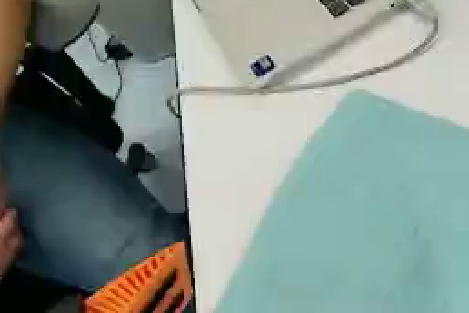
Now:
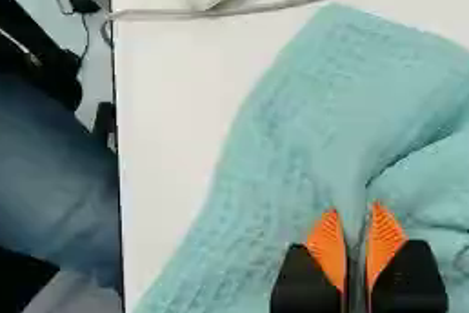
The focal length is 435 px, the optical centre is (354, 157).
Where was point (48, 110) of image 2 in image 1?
[98, 155]
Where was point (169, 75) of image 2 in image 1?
[228, 143]
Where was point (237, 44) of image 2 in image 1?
[282, 118]
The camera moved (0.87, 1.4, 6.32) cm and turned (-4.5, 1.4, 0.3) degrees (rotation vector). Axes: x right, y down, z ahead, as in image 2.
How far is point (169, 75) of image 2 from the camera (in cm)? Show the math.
Match in image 1: (228, 143)
Lens distortion: small
Corrected for the turn = (228, 143) rotated by (4.5, -1.4, -0.3) degrees = (215, 109)
Disparity in x = 215 - 169 = 46 px
Pixels from centre = 215 - 354 = -139 px
Depth = (focal length · move right - pixels from centre · move ahead) / disparity = (435 · 0.87 - (-139) · 6.32) / 46 = (378.45 - (-878.48)) / 46 = 1256.93 / 46 = 27.3 cm
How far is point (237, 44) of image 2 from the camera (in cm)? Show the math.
Match in image 1: (282, 118)
Lens distortion: small
Corrected for the turn = (282, 118) rotated by (4.5, -1.4, -0.3) degrees = (270, 83)
Disparity in y = 83 - 44 = 39 px
Pixels from centre = 83 - 157 = -74 px
Depth = (focal length · move down - pixels from centre · move ahead) / disparity = (435 · 1.4 - (-74) · 6.32) / 39 = (609 - (-467.68)) / 39 = 1076.68 / 39 = 27.6 cm
